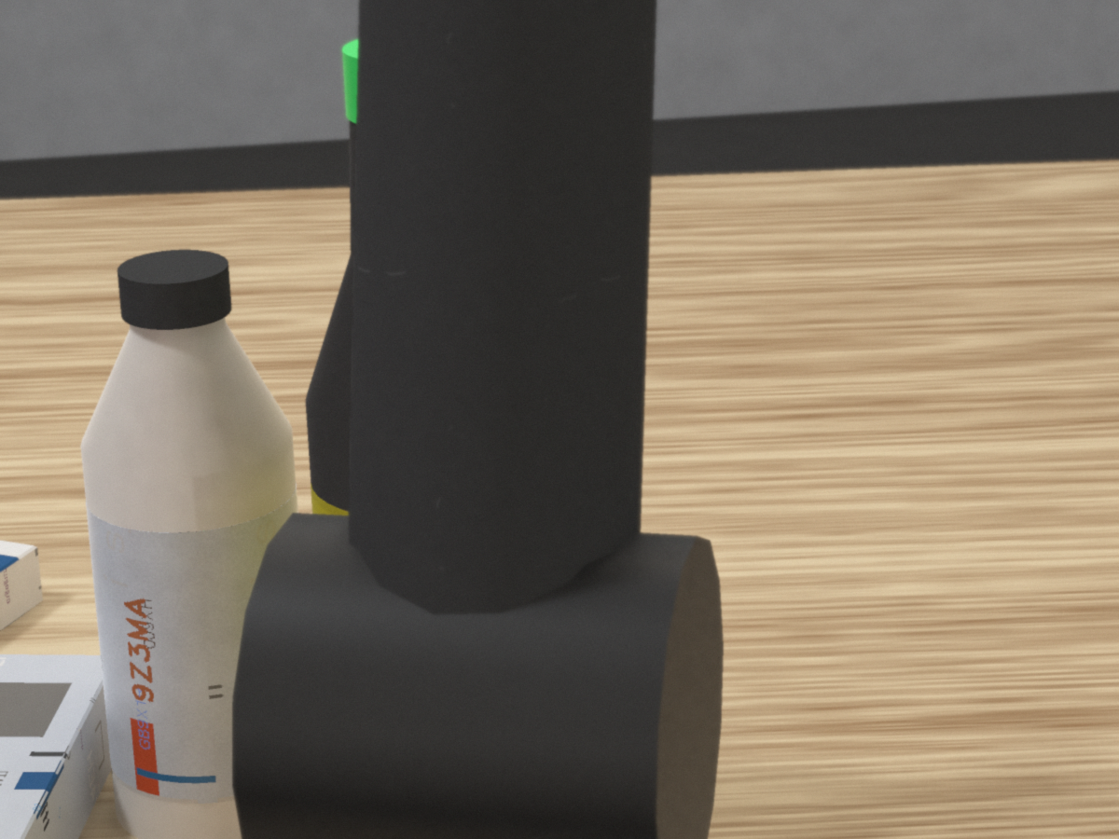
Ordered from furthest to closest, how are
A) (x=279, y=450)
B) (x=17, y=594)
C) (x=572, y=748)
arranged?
(x=17, y=594) → (x=279, y=450) → (x=572, y=748)

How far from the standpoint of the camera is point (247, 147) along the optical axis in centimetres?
419.0

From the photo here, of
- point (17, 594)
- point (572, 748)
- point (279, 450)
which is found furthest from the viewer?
point (17, 594)

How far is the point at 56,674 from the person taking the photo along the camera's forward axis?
871mm

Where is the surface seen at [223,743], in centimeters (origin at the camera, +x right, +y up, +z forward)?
(-9.3, -9.0, 81.8)

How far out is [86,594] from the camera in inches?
39.22

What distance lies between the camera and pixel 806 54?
13.967ft

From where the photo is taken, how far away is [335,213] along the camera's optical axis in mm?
1401

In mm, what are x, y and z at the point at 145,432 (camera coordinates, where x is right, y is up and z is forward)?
(-111, -3, 790)

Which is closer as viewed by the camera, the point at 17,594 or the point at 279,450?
the point at 279,450

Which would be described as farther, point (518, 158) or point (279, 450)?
point (279, 450)

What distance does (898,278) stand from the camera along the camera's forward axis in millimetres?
1284

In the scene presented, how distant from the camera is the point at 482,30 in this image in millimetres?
464

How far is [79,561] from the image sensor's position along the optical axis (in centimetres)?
102.2

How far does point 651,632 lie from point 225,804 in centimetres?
38.1

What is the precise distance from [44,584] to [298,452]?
0.139 m

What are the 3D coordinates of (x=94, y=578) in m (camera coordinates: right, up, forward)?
(-0.129, -0.044, 0.819)

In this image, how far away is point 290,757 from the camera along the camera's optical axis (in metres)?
0.475

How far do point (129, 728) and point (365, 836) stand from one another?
0.357 m

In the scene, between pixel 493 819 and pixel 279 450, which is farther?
pixel 279 450

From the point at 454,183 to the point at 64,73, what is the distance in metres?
3.756

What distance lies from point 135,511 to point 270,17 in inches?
134.35

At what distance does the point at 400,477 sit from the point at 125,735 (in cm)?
37.1
